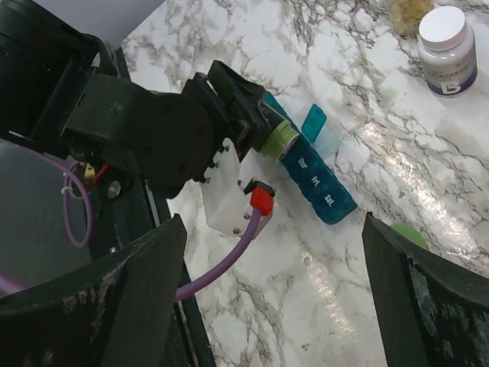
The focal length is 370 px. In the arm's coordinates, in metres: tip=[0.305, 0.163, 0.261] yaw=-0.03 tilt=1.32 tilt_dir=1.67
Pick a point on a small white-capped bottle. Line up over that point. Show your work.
Small white-capped bottle: pixel (447, 40)
Going straight down, the gripper lands at: (398, 295)
Offset right in the picture ≈ 0.086 m
Offset up in the picture ≈ 0.198 m
Picture right, in the arm's axes = (cos(yaw), sin(yaw)) = (cos(-0.03), sin(-0.03)) = (1.000, -0.030)
Picture up, in the arm's axes = (-sin(yaw), cos(yaw)) = (0.030, 1.000)
Move = offset right × picture right + offset up × picture up = 0.086 × (1.000, -0.030) + 0.198 × (0.030, 1.000) = (0.092, 0.195) m
New position = tip + move = (0.305, 0.163) + (0.092, 0.195) = (0.397, 0.358) m
Length of the move = √(0.092² + 0.195²) = 0.216 m
Lined up before moving (within 0.02 m)? 0.216 ≥ 0.02, so no
